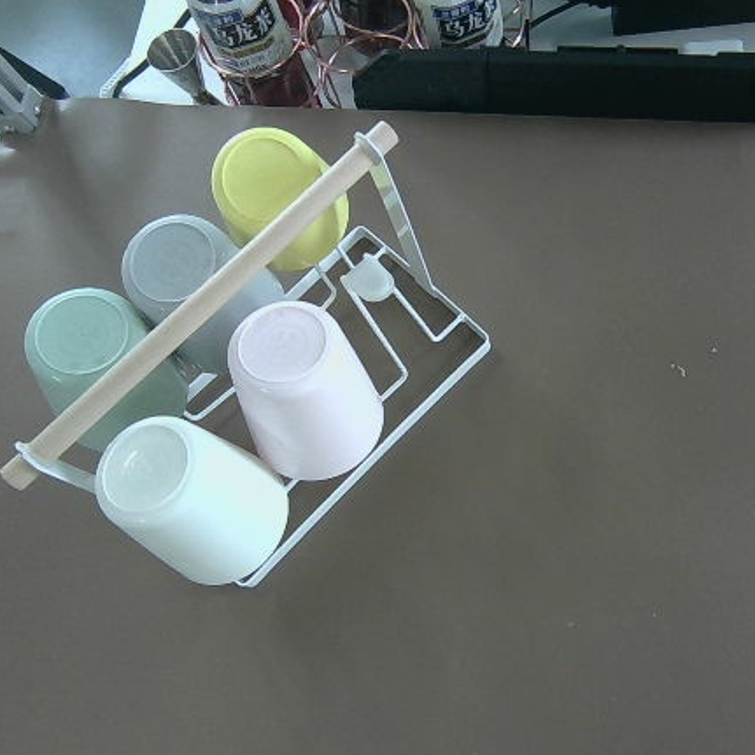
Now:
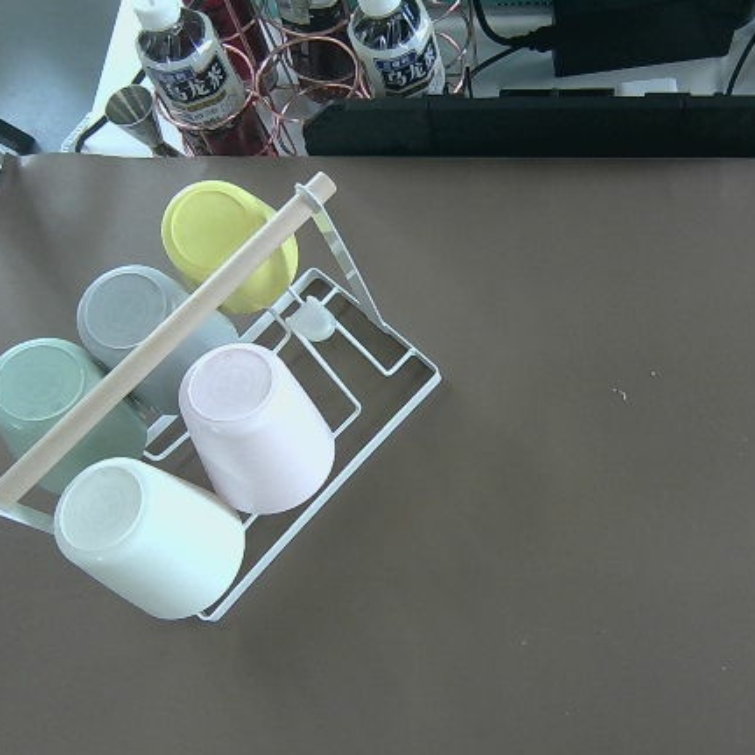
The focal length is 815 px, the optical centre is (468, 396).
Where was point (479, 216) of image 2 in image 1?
[534, 178]
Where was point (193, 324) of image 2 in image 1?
[243, 280]
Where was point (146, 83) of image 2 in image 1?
[190, 26]
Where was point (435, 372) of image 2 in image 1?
[485, 340]
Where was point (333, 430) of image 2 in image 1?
[380, 395]
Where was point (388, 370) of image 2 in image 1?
[436, 336]
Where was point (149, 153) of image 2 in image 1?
[191, 101]
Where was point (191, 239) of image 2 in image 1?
[243, 189]
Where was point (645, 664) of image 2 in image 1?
[696, 652]
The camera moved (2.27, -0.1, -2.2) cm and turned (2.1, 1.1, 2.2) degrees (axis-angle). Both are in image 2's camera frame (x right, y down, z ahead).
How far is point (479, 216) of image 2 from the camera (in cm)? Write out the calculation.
In image 1: (534, 178)
Lens distortion: small
Without the rotation = (534, 178) rotated by (-2.1, -1.1, -2.2) degrees = (510, 208)
Parallax in x = 510 - 479 = 31 px
Pixels from centre = 510 - 468 = 42 px
Depth = (focal length × move right - pixels from centre × move ahead) / parallax = (815 × 2.27 - 42 × (-2.2)) / 31 = (1850.05 - (-92.4)) / 31 = 1942.45 / 31 = 62.7 cm
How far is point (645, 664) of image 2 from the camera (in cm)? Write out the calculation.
In image 1: (696, 652)
Lens distortion: small
Without the rotation = (696, 652) rotated by (-2.1, -1.1, -2.2) degrees = (692, 675)
Parallax in x = 692 - 645 = 47 px
Pixels from centre = 692 - 468 = 224 px
Depth = (focal length × move right - pixels from centre × move ahead) / parallax = (815 × 2.27 - 224 × (-2.2)) / 47 = (1850.05 - (-492.8)) / 47 = 2342.85 / 47 = 49.8 cm
